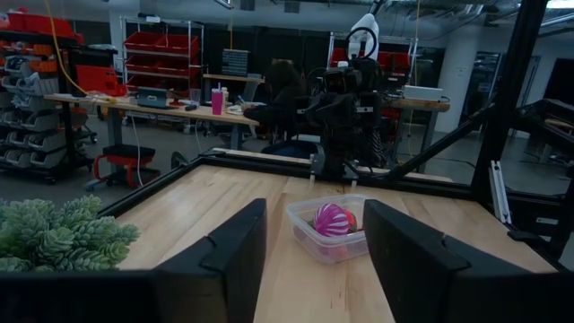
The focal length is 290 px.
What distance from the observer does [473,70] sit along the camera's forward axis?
4.723 meters

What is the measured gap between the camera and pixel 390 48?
382.6cm

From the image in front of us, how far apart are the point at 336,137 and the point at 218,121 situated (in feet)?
5.026

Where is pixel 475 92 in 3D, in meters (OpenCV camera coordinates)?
(3.090, -1.182, 4.763)

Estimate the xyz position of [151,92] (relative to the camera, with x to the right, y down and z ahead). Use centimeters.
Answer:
(-105.6, -54.6, 221.1)

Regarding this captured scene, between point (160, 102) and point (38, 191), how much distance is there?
1402 mm

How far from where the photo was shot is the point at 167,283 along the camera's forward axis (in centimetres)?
3.9

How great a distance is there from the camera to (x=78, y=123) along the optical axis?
2.928 metres

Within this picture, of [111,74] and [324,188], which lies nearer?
[324,188]

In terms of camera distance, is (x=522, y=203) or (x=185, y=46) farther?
(x=185, y=46)

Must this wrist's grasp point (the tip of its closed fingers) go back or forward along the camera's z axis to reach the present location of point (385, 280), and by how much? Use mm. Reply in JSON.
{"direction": "back", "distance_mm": 22}

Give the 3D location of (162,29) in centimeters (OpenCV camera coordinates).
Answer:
(-126.1, -134.9, 287.6)

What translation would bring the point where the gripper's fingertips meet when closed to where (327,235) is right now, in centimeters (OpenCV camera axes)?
(4.4, 8.0, 29.4)

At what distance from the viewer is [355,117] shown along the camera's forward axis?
55.7 centimetres

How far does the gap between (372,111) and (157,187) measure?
467 mm

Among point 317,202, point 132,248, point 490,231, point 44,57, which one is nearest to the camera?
point 132,248

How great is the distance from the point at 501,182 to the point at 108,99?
8.982ft

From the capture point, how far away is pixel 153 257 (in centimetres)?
40.0

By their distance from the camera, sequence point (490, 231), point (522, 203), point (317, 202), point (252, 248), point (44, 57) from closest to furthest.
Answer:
point (252, 248) < point (317, 202) < point (490, 231) < point (522, 203) < point (44, 57)

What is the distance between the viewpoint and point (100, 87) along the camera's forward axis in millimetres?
2639

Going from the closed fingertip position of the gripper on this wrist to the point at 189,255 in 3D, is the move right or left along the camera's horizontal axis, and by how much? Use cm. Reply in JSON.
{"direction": "left", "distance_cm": 3.3}

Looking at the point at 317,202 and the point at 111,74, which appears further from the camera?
the point at 111,74

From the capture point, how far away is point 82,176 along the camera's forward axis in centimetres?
289.1

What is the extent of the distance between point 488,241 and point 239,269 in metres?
0.611

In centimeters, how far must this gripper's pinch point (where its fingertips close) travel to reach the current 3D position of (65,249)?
21.1

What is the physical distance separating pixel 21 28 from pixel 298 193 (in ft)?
9.966

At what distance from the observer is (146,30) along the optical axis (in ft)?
9.315
